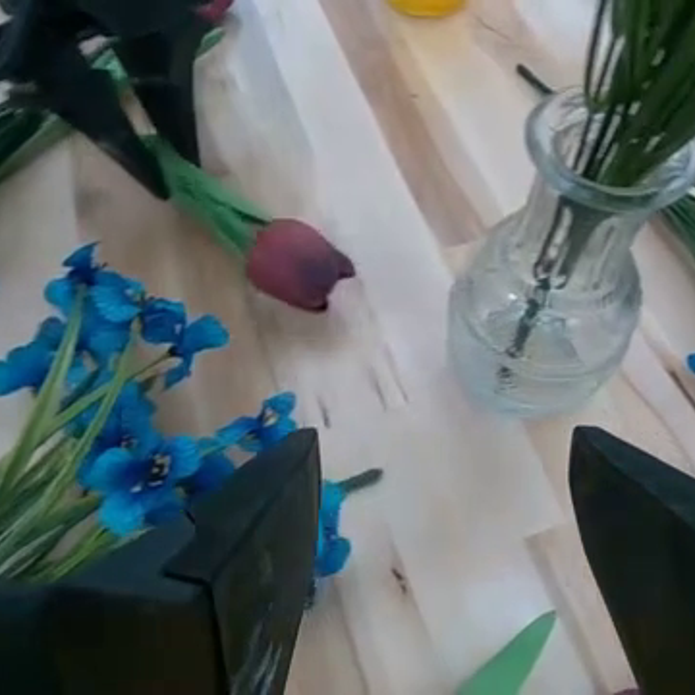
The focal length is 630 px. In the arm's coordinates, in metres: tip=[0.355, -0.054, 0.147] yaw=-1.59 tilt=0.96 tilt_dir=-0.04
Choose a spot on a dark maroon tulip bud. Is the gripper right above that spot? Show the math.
Dark maroon tulip bud: pixel (298, 263)
Where the gripper would land: (404, 625)
Error right in the image ≈ -0.047 m
Error up in the image ≈ 0.140 m
Image right, in the arm's axes = (cos(yaw), sin(yaw)) = (cos(-1.59), sin(-1.59)) = (-0.019, -1.000)
Image up, in the arm's axes = (-sin(yaw), cos(yaw)) = (1.000, -0.019)
Move = error right × image right + error up × image up = -0.047 × (-0.019, -1.000) + 0.140 × (1.000, -0.019) = (0.141, 0.044) m
Target = tip + move = (0.355, -0.054) + (0.141, 0.044) = (0.496, -0.010) m
Distance to move = √(0.141² + 0.044²) = 0.148 m
Lined up (within 0.02 m)? 0.148 ≥ 0.02, so no
